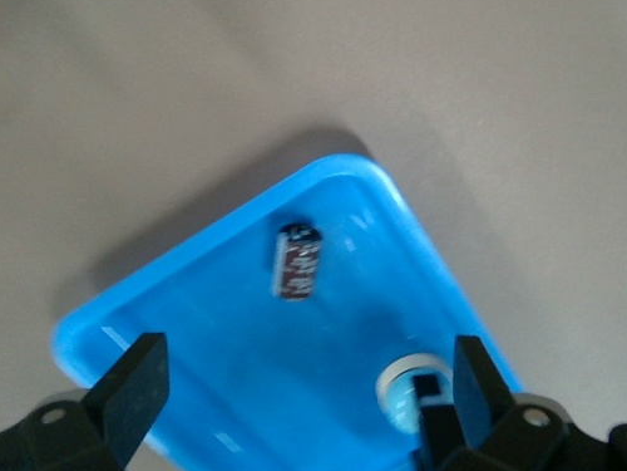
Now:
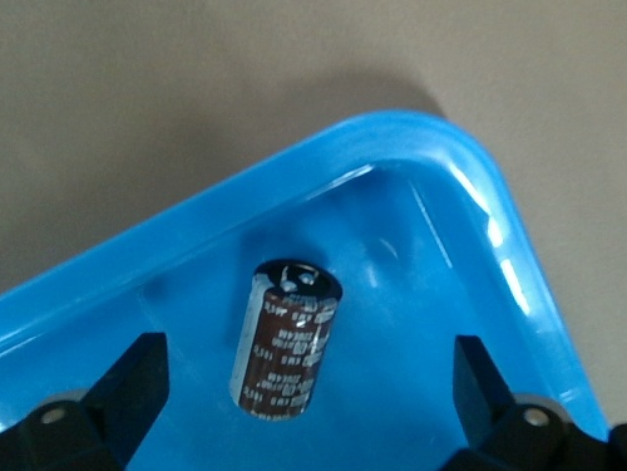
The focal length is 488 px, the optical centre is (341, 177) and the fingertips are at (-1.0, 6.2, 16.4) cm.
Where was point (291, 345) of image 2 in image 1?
[300, 264]
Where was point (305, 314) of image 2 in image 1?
[306, 249]
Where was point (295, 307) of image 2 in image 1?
[300, 246]
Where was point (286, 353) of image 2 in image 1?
[298, 268]
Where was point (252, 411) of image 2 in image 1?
[283, 298]
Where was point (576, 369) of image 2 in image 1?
[456, 285]
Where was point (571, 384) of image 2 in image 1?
[455, 296]
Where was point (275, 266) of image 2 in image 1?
[288, 228]
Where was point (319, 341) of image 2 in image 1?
[314, 261]
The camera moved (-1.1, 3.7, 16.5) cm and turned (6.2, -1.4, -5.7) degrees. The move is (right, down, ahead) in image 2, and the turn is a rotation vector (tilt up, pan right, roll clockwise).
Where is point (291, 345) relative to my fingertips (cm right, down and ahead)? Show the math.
In image 1: (300, 264)
Lens distortion: small
With the camera's turn undone = (300, 264) rotated by (-6.2, 1.4, 5.7) degrees = (300, 315)
Disparity in y = 315 - 345 = -30 px
Pixels from centre = 315 - 177 = 138 px
Depth = (focal length × move down - pixels from centre × move ahead) / disparity = (488 × 3.7 - 138 × 16.5) / (-30) = (1805.6 - 2277) / (-30) = -471.4 / (-30) = 15.7 cm
Right of the camera = (x - centre x) × depth / focal length = (291 - 341) × 15.7 / 488 = -1.6 cm
Down from the camera = (y - centre y) × depth / focal length = (345 - 177) × 15.7 / 488 = 5.4 cm
From the fingertips = (right, down, depth) - fingertips = (-1.6, 5.4, 15.7) - (-1.0, 6.2, 16.4) = (-0.6, -0.8, -0.7) cm
Between the fingers? yes
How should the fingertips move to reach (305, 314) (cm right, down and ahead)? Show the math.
In image 1: (306, 249)
Lens distortion: small
With the camera's turn undone = (306, 249) rotated by (-6.2, 1.4, 5.7) degrees = (308, 300)
Disparity in y = 300 - 314 = -14 px
Pixels from centre = 300 - 177 = 123 px
Depth = (focal length × move down - pixels from centre × move ahead) / disparity = (488 × 3.7 - 123 × 16.5) / (-14) = (1805.6 - 2029.5) / (-14) = -223.9 / (-14) = 16.0 cm
Right of the camera = (x - centre x) × depth / focal length = (305 - 341) × 16.0 / 488 = -1.2 cm
Down from the camera = (y - centre y) × depth / focal length = (314 - 177) × 16.0 / 488 = 4.5 cm
From the fingertips = (right, down, depth) - fingertips = (-1.2, 4.5, 16.0) - (-1.0, 6.2, 16.4) = (-0.2, -1.7, -0.4) cm
Between the fingers? no
